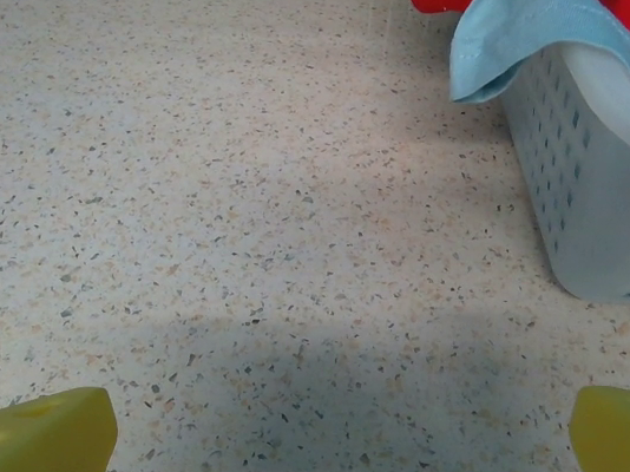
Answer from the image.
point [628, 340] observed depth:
0.179m
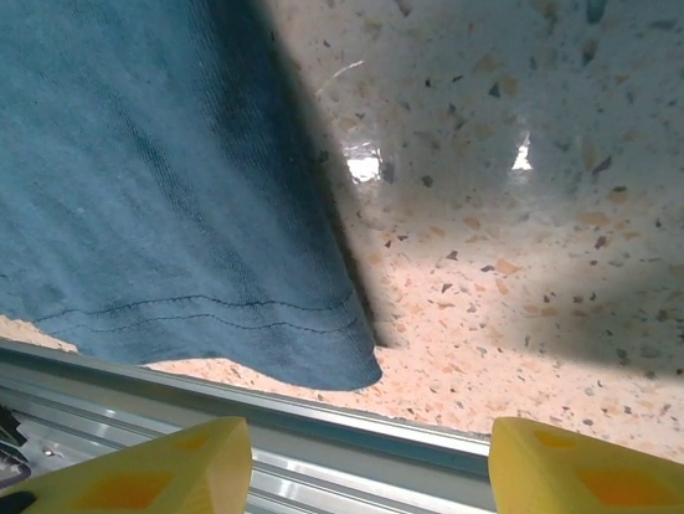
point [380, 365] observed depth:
0.128m
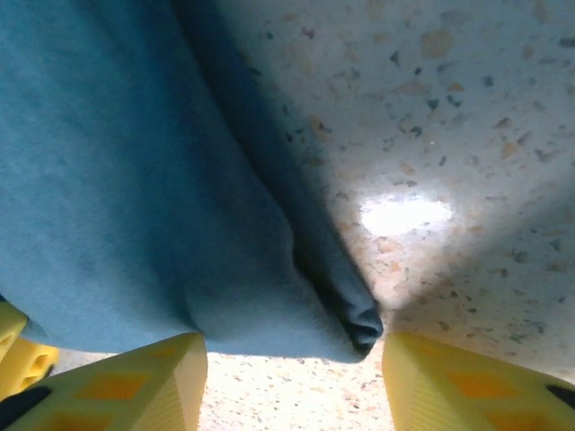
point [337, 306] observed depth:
0.088m
